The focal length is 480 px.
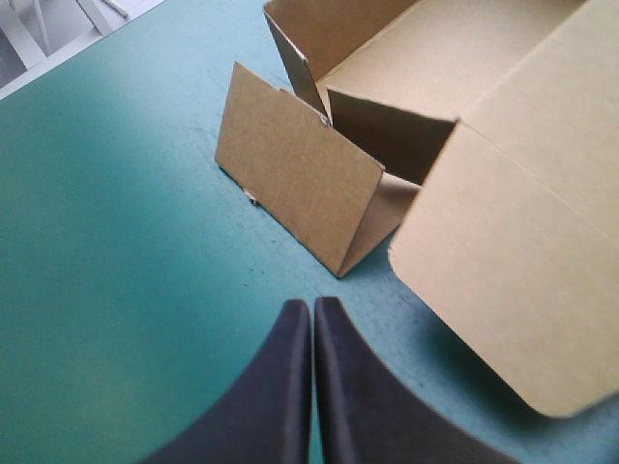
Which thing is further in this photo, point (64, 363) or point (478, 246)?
point (64, 363)

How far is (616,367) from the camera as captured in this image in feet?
0.72

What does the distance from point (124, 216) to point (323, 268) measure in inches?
8.12

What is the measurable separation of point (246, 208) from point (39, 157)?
0.27 metres

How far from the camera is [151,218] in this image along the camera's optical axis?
1.455ft

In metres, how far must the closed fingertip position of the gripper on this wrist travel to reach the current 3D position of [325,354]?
0.03

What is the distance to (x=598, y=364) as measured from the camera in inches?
8.86

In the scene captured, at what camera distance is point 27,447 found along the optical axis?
350mm

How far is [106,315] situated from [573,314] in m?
0.34

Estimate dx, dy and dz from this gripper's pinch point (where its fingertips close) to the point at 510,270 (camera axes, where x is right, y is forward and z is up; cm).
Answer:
(10.3, 12.6, 0.0)

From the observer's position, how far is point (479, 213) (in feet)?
0.84

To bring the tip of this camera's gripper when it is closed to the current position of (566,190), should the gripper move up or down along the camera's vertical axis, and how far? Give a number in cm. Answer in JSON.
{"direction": "up", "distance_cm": 4.0}

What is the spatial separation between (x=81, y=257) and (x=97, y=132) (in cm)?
16.1

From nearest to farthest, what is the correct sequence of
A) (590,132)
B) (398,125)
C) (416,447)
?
(416,447) → (590,132) → (398,125)

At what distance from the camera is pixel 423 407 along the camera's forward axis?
7.2 cm

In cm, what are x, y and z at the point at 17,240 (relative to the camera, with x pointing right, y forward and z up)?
(-28.0, 47.0, -3.1)

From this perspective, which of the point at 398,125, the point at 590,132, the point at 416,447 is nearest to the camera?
the point at 416,447

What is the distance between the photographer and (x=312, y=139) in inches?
14.33

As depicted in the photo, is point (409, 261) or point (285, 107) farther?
point (285, 107)

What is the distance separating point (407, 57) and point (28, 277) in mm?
413

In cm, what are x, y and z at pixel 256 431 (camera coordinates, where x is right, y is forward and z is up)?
(-0.7, 6.5, -3.0)

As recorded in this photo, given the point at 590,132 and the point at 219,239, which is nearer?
the point at 590,132

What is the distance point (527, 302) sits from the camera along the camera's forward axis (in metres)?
0.24

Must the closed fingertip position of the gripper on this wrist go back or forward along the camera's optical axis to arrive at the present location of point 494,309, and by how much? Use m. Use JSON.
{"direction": "forward", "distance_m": 0.129}

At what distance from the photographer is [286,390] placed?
0.08 metres

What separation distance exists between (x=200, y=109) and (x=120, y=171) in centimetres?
10.5

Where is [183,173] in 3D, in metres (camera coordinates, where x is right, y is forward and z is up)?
(-0.119, 0.466, 0.034)
